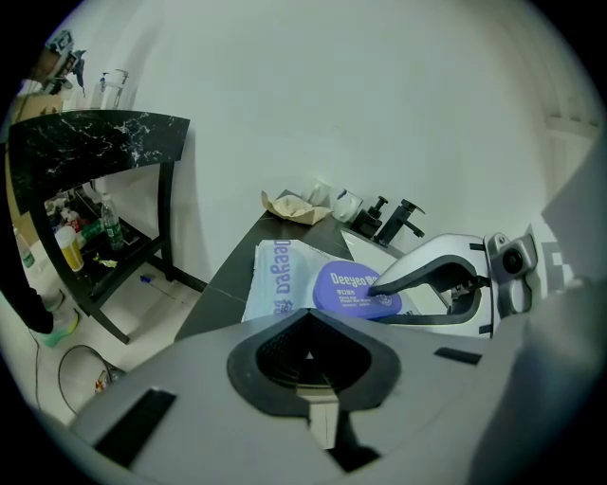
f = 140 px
Which of the two, the lid seen at (x=347, y=287) or pixel (x=349, y=152), is further from the camera? -> pixel (x=349, y=152)
the depth at pixel (x=274, y=221)? -> 228 millimeters
If I'm looking through this camera, how far away is pixel (x=285, y=119)? -> 355 millimeters
Determine whether pixel (x=414, y=279) is located at a distance greater than 70 millimeters from the camera. -> yes
